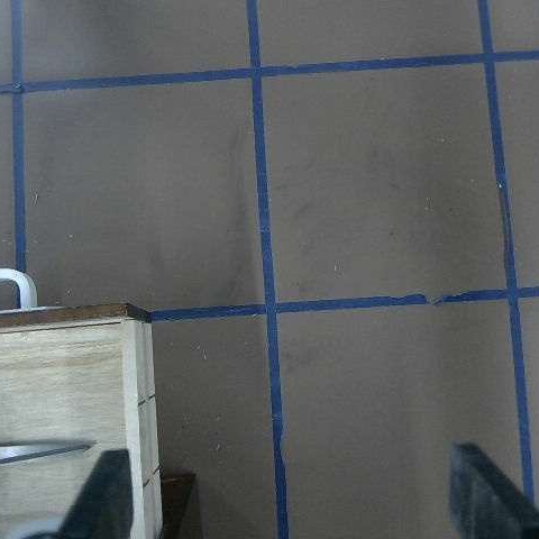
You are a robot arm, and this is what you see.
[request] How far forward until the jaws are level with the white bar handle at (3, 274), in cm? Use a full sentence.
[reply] The remaining forward travel before the fingers are even with the white bar handle at (3, 274) is 20.9 cm.
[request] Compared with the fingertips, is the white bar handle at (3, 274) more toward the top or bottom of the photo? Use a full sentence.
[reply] The white bar handle at (3, 274) is nearer the top of the photo than the fingertips.
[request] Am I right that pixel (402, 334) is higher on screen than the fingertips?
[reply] Yes.
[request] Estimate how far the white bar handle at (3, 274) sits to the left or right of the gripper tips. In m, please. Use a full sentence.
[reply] The lateral shift required before the jaws line up with the white bar handle at (3, 274) is 0.185 m to the left.
